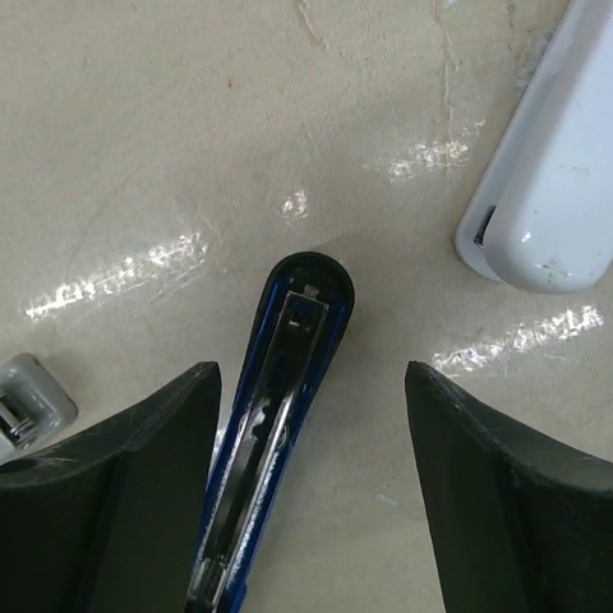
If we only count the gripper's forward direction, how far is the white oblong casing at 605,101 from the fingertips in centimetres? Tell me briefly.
3.2 centimeters along the approach axis.
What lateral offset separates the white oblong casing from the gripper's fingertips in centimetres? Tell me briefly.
It comes to 7.0 centimeters to the right.
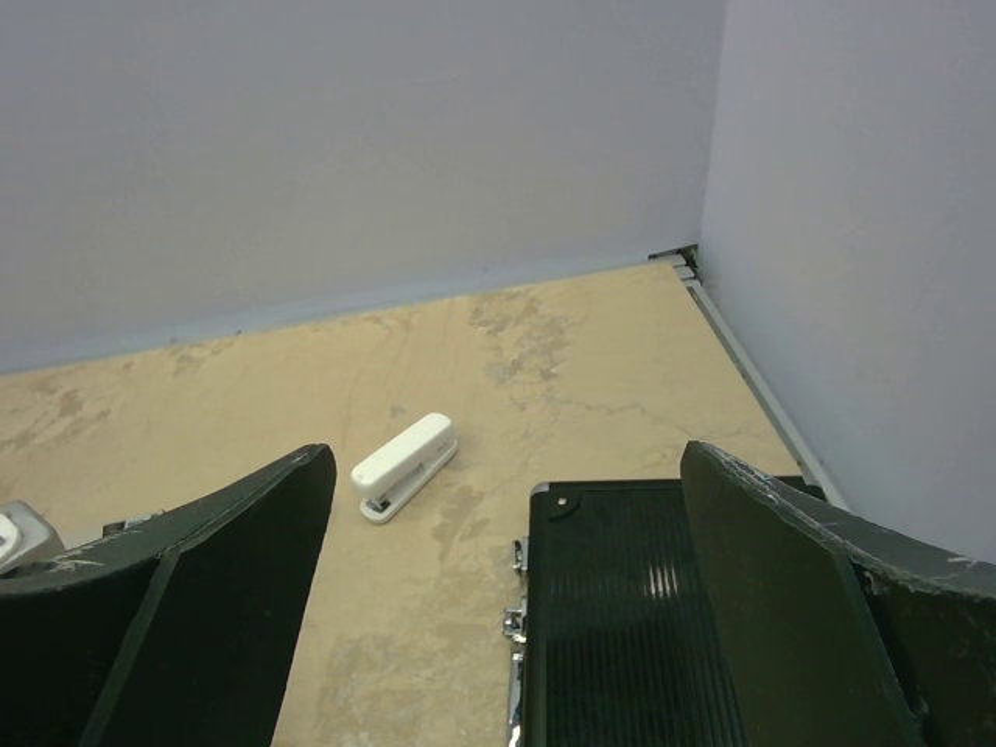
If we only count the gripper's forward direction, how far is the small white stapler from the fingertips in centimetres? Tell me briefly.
18.5 centimeters along the approach axis.
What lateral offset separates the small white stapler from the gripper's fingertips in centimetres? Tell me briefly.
It comes to 8.7 centimeters to the left.
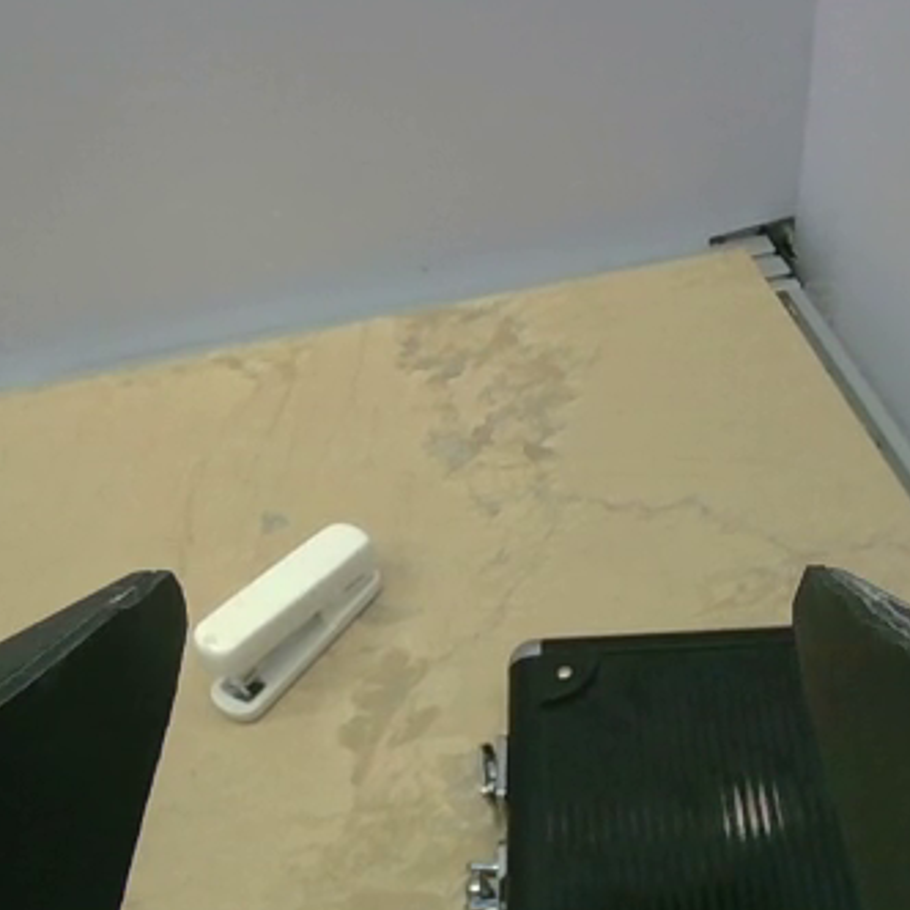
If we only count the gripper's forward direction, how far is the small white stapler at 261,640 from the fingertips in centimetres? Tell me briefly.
17.1 centimeters along the approach axis.
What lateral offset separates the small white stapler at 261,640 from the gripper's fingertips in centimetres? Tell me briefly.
It comes to 10.4 centimeters to the left.
